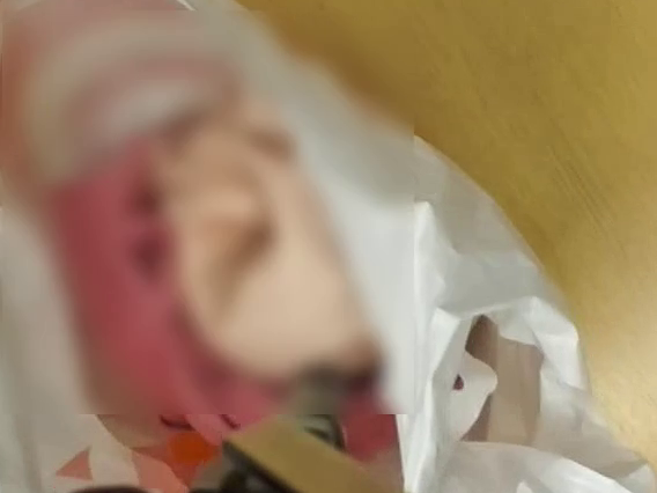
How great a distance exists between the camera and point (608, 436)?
319 mm

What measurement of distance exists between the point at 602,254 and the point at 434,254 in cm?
21.5

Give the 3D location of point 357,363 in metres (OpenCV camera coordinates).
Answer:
(0.010, 0.039, 0.278)

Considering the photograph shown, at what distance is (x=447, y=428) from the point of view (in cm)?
27.8

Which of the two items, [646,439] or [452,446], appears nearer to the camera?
[452,446]

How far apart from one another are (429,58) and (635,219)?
137mm

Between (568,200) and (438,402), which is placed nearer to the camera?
(438,402)

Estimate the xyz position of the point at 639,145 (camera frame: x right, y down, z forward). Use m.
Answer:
(0.159, -0.052, 0.423)

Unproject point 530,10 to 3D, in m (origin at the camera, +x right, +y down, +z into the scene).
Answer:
(0.101, -0.118, 0.422)

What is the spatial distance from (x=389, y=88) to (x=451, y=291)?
0.713 ft

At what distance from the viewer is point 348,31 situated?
17.79 inches

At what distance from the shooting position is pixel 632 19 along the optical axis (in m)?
0.409

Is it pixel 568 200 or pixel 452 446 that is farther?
pixel 568 200

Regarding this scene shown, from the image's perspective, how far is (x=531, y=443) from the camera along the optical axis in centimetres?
31.8

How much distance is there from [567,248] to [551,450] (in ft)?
0.527

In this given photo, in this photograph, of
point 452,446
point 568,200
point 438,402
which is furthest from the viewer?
point 568,200

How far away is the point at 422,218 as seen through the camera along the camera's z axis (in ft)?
0.856

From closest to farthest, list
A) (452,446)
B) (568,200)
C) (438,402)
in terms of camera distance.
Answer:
(438,402) < (452,446) < (568,200)

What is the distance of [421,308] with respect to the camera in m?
0.257

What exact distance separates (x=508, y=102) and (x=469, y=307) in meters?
0.208

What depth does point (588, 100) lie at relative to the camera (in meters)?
0.425

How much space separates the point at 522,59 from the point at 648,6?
0.065 m

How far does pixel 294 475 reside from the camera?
10.7 centimetres
